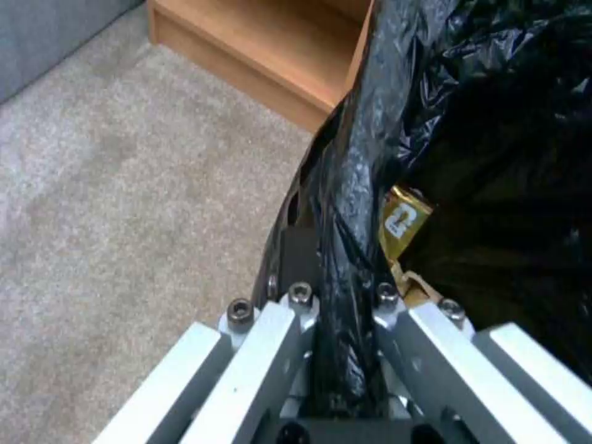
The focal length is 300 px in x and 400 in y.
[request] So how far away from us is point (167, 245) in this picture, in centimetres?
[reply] 40.5 centimetres from the camera.
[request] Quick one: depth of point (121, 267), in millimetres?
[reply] 376 millimetres or so.
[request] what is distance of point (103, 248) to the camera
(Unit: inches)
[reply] Approximately 15.0 inches.
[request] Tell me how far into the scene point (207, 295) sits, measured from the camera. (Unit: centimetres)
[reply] Roughly 38.7 centimetres from the viewpoint.
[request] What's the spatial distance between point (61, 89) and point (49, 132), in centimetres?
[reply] It's about 7.7 centimetres.
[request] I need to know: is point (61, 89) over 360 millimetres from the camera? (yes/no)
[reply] yes
